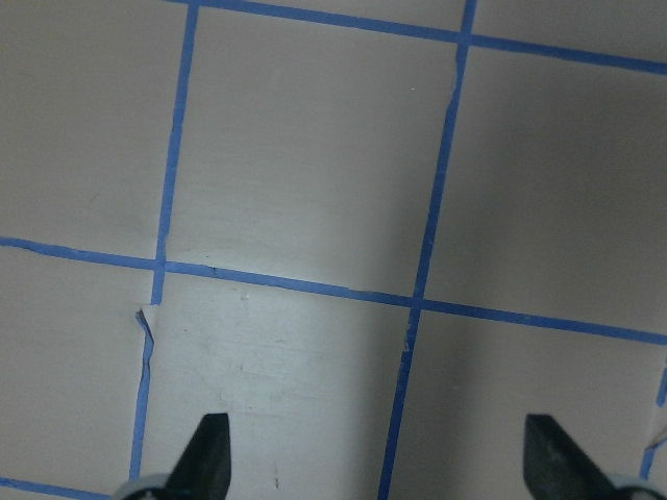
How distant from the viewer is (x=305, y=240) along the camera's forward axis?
0.443 meters

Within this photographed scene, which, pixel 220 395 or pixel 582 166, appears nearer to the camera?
pixel 582 166

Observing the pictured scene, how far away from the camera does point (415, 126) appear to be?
0.431m

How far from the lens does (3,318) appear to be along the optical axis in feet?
1.500

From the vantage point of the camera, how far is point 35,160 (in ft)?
1.451

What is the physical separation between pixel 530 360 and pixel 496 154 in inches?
7.58

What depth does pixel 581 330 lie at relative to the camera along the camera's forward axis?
0.444 metres

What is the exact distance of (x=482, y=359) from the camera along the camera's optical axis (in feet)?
1.475

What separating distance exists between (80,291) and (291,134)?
0.245 m

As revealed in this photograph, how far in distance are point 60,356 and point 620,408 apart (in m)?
0.530

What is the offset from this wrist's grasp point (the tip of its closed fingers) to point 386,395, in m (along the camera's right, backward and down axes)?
(0.034, -0.295, 0.078)

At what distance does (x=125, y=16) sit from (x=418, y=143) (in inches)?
11.16

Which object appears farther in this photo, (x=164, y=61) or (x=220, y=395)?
(x=220, y=395)

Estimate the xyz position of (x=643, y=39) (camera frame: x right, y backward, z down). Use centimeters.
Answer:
(26.8, -41.9, -18.6)

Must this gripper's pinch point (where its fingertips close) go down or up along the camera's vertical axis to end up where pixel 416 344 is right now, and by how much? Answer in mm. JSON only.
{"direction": "down", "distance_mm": 28}

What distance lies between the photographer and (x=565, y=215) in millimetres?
435

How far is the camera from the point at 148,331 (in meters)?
0.455

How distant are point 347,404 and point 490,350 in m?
0.143

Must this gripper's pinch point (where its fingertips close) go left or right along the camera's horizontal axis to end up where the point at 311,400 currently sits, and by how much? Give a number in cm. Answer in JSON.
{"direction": "left", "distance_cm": 3.6}

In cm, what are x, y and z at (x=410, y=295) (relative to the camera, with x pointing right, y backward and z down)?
(6.8, -44.5, 4.0)

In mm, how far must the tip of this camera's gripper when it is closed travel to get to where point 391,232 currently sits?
292

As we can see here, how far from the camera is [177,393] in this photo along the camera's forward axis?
1.510ft

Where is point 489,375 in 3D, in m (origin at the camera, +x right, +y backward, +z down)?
(0.143, -0.451, 0.115)

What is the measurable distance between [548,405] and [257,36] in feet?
1.408
